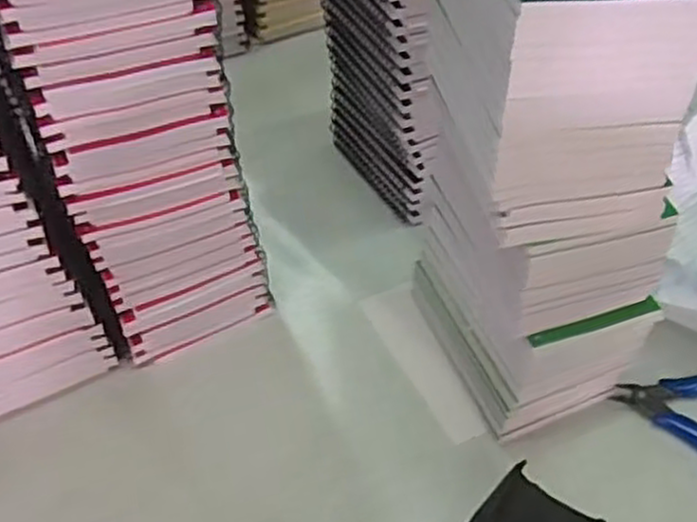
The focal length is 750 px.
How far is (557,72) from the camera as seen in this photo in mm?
277

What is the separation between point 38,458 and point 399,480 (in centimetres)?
21.2

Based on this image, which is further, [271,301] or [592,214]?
[271,301]

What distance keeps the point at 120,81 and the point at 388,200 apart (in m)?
0.248

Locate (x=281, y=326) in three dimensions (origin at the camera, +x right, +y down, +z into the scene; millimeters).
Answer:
(-43, 44, 526)

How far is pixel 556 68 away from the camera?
0.276 meters

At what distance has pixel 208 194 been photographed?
0.451 metres

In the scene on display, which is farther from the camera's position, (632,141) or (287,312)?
(287,312)

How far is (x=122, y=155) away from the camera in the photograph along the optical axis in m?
0.416

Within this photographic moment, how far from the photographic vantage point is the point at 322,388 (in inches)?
19.30

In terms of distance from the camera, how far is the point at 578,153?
12.25 inches

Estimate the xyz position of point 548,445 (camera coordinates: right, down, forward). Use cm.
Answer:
(11.9, 10.9, 43.4)

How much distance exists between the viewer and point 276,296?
542 mm

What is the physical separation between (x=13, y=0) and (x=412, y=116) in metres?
0.244

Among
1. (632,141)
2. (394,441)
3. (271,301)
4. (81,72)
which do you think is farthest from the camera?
(271,301)

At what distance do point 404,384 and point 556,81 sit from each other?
255mm

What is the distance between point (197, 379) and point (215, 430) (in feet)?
0.135

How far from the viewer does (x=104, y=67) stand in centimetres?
38.5

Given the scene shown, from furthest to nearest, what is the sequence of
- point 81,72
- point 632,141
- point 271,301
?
1. point 271,301
2. point 81,72
3. point 632,141

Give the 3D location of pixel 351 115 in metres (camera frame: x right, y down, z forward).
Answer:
(0.005, -0.116, 0.601)

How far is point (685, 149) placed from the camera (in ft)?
1.805

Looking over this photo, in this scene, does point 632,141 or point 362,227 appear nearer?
point 632,141

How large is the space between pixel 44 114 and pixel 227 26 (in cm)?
36.3
